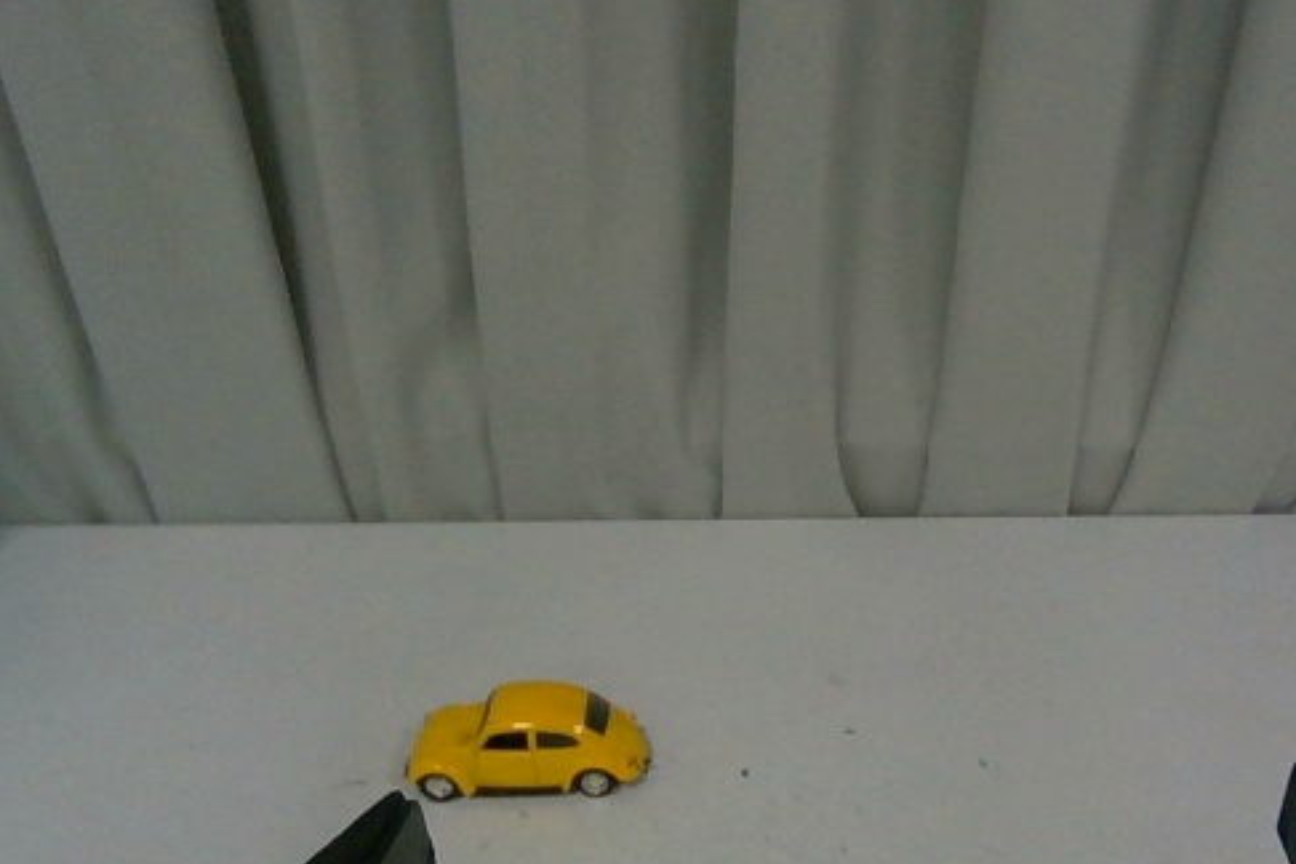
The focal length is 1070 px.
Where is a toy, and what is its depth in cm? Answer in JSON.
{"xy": [529, 737], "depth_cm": 43.3}
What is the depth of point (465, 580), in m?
0.63
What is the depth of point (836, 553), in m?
0.65
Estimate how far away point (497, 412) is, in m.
0.62
